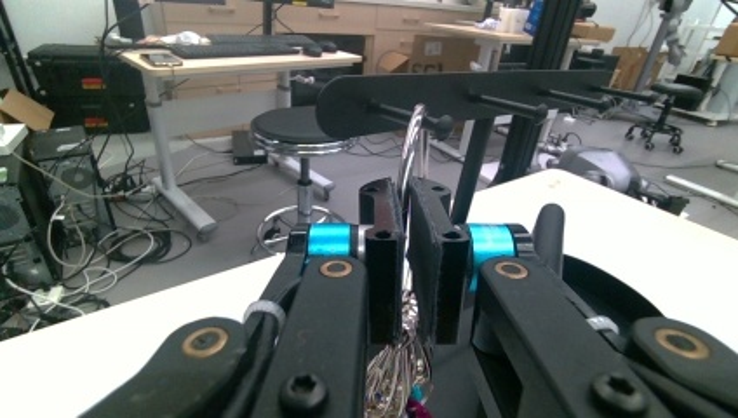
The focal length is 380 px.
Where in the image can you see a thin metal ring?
(416,145)

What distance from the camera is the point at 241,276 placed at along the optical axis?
0.35m

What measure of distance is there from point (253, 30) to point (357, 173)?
3.248ft

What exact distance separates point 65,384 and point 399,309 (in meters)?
0.27

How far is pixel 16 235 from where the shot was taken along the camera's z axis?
1.05 m

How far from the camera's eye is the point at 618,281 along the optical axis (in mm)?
319

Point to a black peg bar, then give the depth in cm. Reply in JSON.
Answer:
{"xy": [453, 93], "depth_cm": 18.4}

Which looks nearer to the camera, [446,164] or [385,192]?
[385,192]

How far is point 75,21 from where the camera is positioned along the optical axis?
2.17m

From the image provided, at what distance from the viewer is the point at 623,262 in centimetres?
40.1

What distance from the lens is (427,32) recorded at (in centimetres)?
233.2

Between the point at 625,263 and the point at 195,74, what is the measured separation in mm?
1133

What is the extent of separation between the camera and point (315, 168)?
6.700 ft

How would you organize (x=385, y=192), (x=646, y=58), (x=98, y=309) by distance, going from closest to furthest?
(x=385, y=192) < (x=98, y=309) < (x=646, y=58)

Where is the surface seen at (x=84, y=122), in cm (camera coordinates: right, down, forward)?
(-161.8, -48.8, 212.8)

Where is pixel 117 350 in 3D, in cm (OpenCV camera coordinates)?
(-17.6, 9.9, 26.1)

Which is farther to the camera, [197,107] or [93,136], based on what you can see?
[93,136]

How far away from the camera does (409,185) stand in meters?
0.11

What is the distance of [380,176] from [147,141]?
1.33 metres
